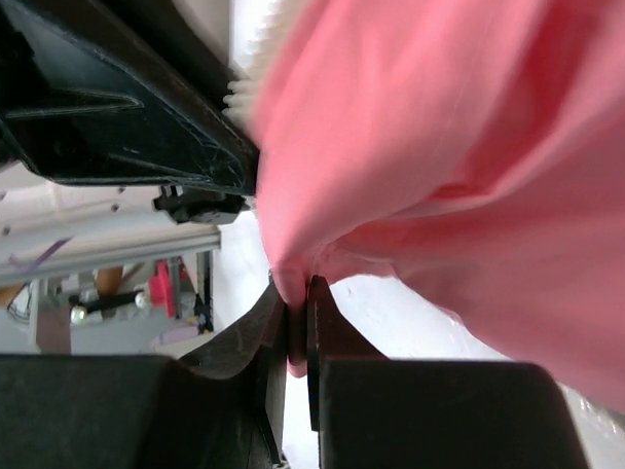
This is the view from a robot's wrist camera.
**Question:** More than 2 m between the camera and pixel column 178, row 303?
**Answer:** No

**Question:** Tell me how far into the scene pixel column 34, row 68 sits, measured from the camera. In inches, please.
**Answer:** 4.8 in

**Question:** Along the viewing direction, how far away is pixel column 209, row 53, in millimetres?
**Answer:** 109 mm

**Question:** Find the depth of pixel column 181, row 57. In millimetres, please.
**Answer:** 107 mm

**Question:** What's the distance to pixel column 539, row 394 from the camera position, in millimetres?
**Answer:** 33 mm

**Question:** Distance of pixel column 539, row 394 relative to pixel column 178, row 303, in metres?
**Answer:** 1.521 m

